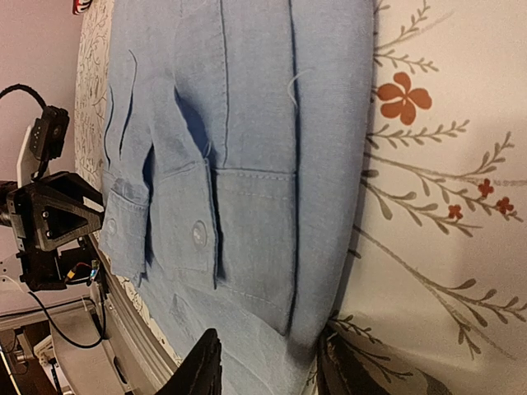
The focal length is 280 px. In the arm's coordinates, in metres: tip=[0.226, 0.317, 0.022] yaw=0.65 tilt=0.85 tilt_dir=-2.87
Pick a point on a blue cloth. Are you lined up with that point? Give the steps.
Blue cloth: pixel (239, 98)
Where the gripper would land if lowered vertically: (280, 332)
Gap right in the image ≈ -0.018 m
Gap up in the image ≈ 0.085 m
Image right, in the arm's axes = (cos(yaw), sin(yaw)) = (cos(0.65), sin(0.65)) = (0.796, 0.605)
Image up, in the arm's axes = (-sin(yaw), cos(yaw)) = (-0.605, 0.796)
Move = gap right * image right + gap up * image up = -0.018 * (0.796, 0.605) + 0.085 * (-0.605, 0.796) = (-0.066, 0.057) m
Goal = tip + move = (0.226, 0.317) + (-0.066, 0.057) = (0.160, 0.374) m
Length of the move = sqrt((-0.066)^2 + 0.057^2) = 0.087 m
Lined up (within 0.02 m)? 0.087 >= 0.02, so no
